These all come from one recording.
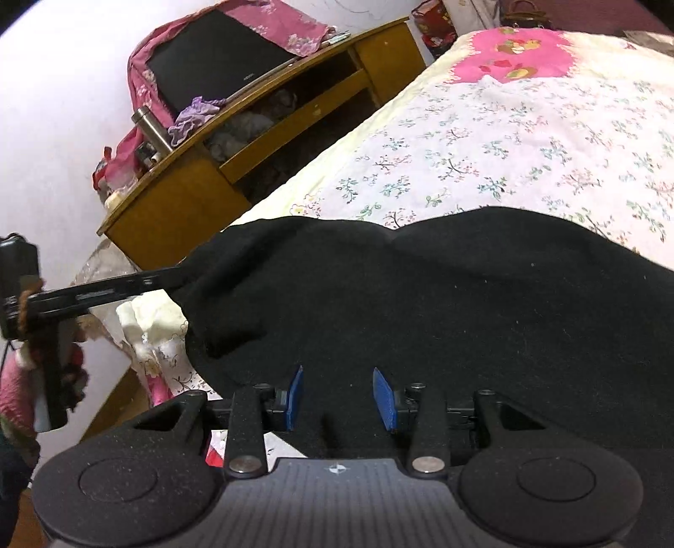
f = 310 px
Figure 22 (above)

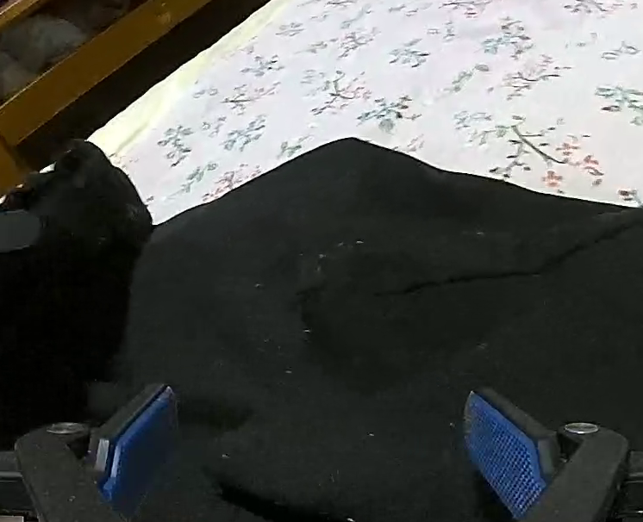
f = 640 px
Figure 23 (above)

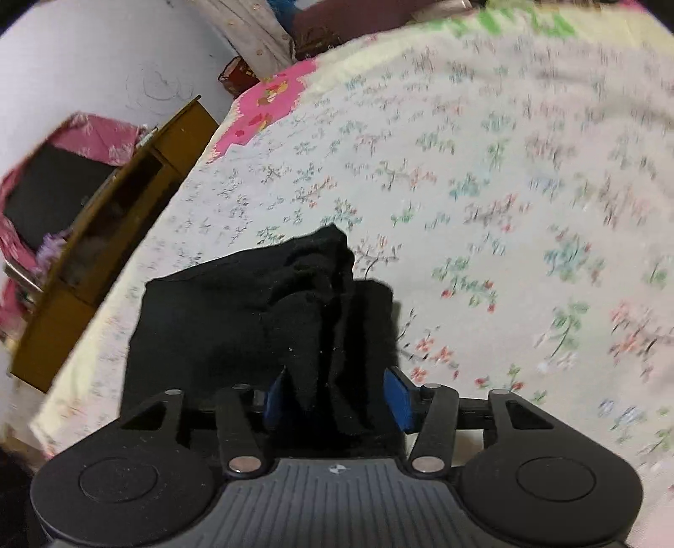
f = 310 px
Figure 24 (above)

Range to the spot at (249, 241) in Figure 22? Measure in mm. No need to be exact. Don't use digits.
two hundred ninety-eight millimetres
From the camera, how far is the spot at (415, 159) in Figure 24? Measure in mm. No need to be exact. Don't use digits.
two hundred ninety-seven millimetres
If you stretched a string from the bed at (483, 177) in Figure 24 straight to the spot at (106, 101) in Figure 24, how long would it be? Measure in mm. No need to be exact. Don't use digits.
one thousand seven hundred ninety-eight millimetres
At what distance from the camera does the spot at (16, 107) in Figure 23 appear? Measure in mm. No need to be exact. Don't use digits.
eight hundred eighty-one millimetres
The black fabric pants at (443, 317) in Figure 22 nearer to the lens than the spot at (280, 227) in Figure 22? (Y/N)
Y
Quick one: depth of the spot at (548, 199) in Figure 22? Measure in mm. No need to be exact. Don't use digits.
two hundred fifty millimetres
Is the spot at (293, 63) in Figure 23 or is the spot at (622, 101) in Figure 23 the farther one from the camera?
the spot at (293, 63) in Figure 23
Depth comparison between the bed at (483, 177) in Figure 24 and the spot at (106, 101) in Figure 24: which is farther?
the spot at (106, 101) in Figure 24
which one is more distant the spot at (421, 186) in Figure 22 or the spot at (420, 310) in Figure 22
the spot at (421, 186) in Figure 22
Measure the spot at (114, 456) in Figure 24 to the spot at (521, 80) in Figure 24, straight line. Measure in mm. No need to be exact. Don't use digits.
five hundred three millimetres
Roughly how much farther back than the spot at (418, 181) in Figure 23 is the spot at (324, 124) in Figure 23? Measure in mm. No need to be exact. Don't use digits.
one hundred fifty-five millimetres
